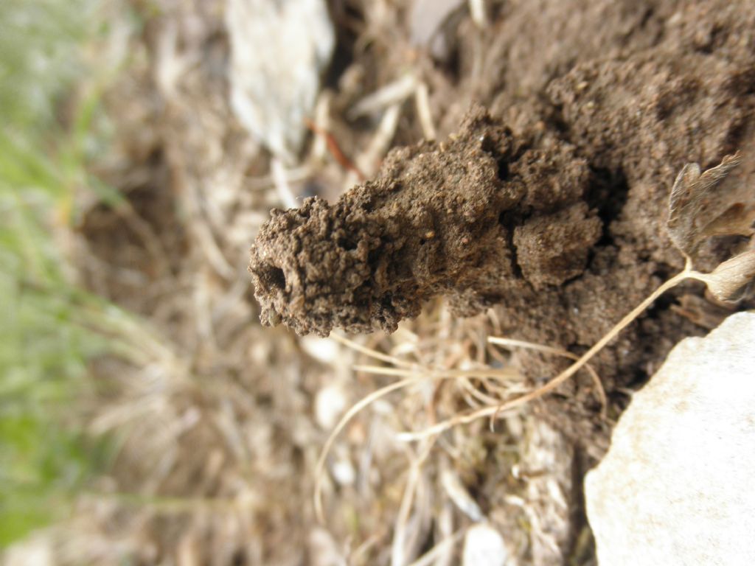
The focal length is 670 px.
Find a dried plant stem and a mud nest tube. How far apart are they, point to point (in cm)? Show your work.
Dried plant stem: at (561, 376), depth ≈ 7.3 cm
Mud nest tube: at (430, 234), depth ≈ 6.2 cm
Difference in the image plane ≈ 2.1 cm
Depth difference = 7.3 - 6.2 = 1.1 cm
Total distance = √(difference in the image plane² + depth difference²) = √(2.1² + 1.1²) = 2.4 cm
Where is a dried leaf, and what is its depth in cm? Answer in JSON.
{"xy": [705, 207], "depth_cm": 6.4}
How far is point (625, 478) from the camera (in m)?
0.068
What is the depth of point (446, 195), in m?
0.063
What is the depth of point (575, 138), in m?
0.071
